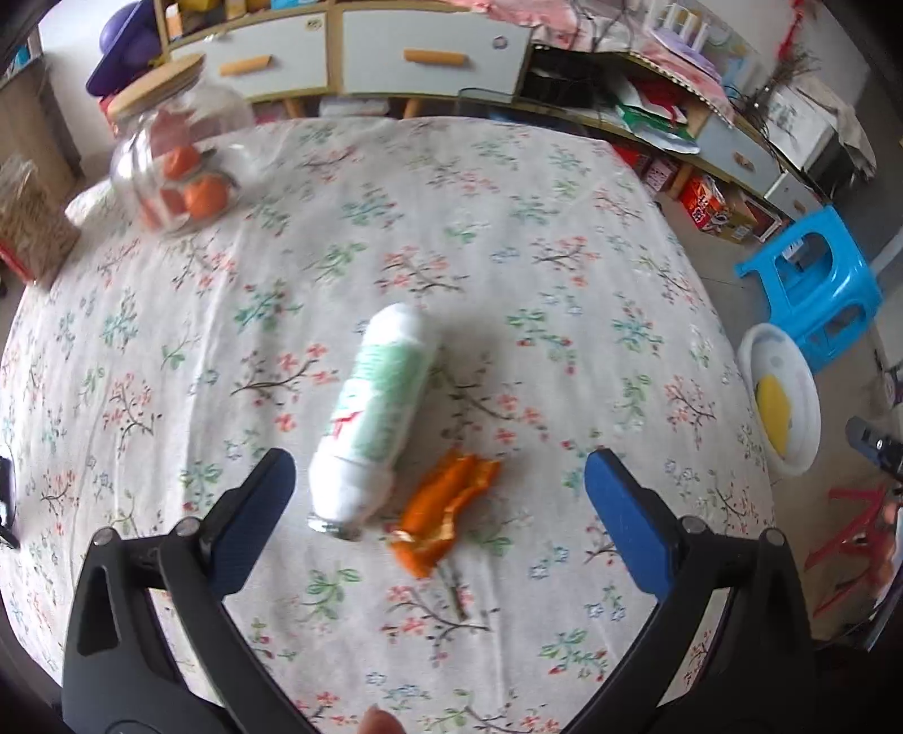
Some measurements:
Prompt: Please work out how wide the white plastic drink bottle is. (Unit: m) Leave out the unit.
Response: 0.034

Prompt: What's the range from the camera to the white plastic drink bottle, in m? Leave out the unit.
Response: 0.132

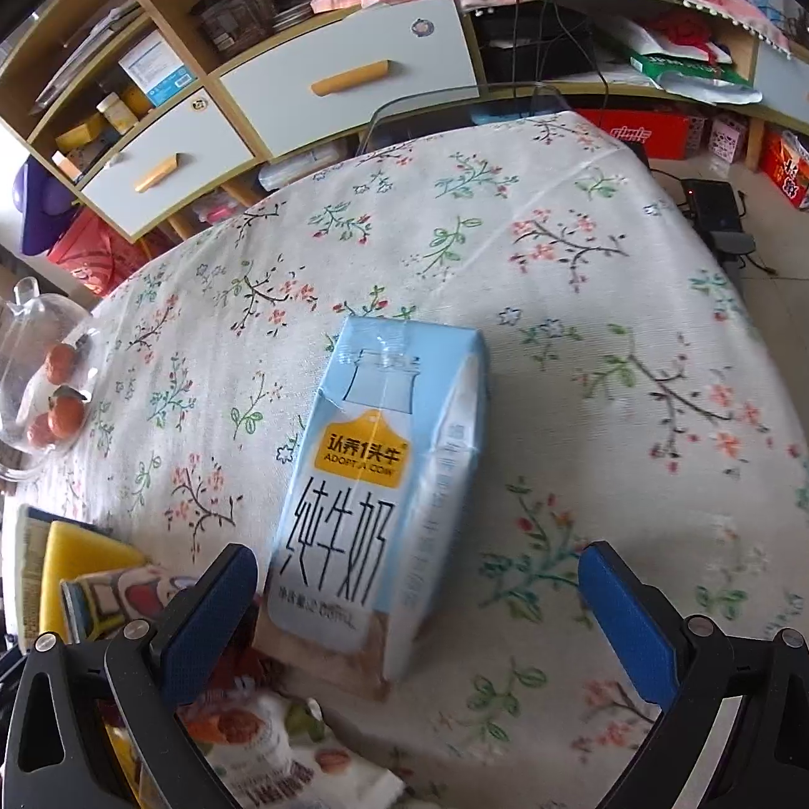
Prompt: Please work out how wide the light blue milk carton at (394,429) is. (Unit: m) Leave out the unit.
Response: 0.052

Prompt: What's the range from the camera to the light blue milk carton at (394,429), in m? Leave out the unit.
Response: 0.115

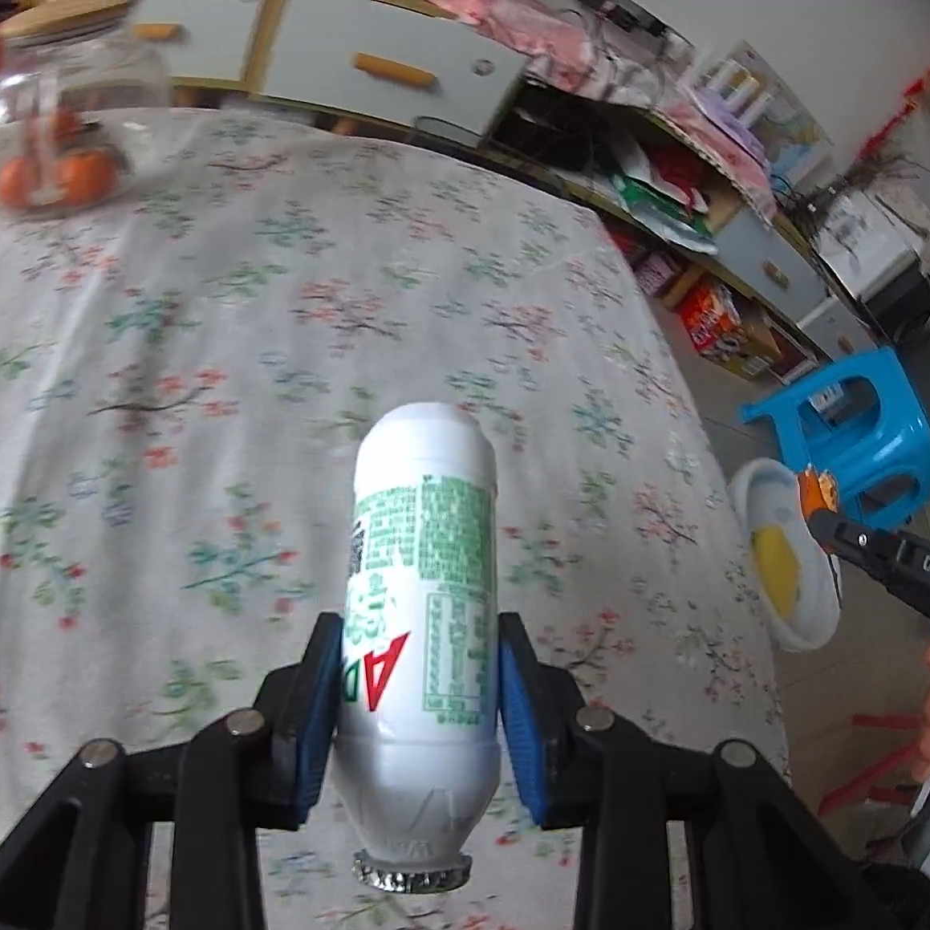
Prompt: What's the range from the camera to the white plastic drink bottle, in m? Leave out the unit.
Response: 0.084

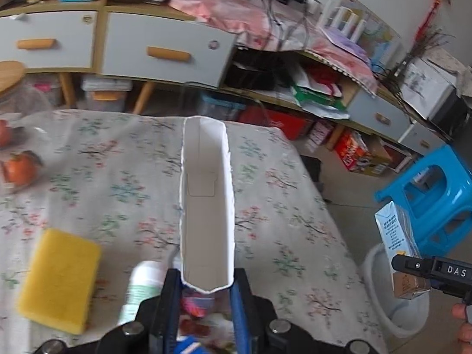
Prompt: What's the range from the camera to the white bin at (403,318), in m? Leave out the unit.
Response: 0.399

